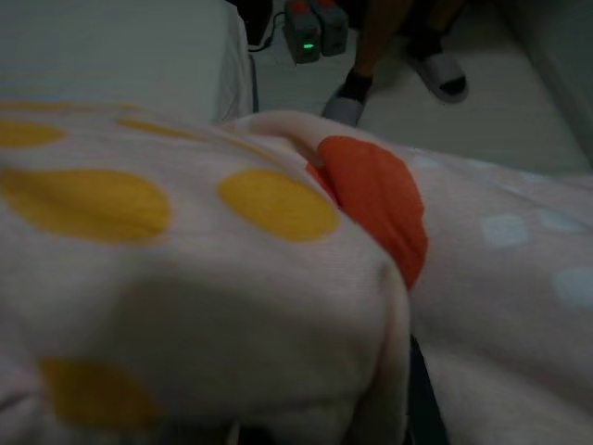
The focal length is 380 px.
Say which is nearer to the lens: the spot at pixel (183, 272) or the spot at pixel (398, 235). spot at pixel (183, 272)
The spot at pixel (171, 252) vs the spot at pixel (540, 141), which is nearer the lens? spot at pixel (171, 252)
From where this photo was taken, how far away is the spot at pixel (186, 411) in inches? 2.5
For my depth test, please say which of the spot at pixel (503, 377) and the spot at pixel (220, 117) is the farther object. spot at pixel (220, 117)
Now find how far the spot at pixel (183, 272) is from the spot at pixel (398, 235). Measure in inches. 2.0
